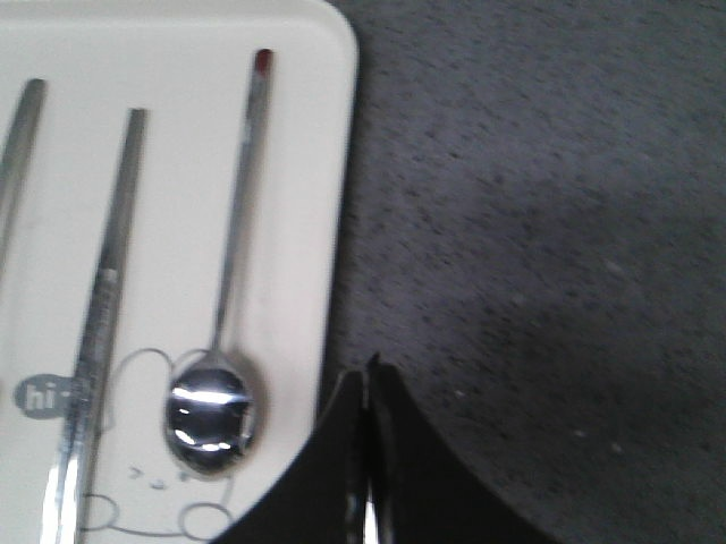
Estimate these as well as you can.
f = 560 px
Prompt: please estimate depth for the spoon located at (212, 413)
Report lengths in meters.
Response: About 0.216 m

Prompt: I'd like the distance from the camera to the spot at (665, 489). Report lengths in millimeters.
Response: About 200 mm

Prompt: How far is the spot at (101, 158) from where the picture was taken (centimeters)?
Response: About 25.2 cm

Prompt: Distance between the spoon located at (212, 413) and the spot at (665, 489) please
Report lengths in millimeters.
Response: About 168 mm

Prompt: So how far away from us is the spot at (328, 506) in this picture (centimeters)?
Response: About 6.9 cm

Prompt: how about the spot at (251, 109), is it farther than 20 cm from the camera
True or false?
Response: True

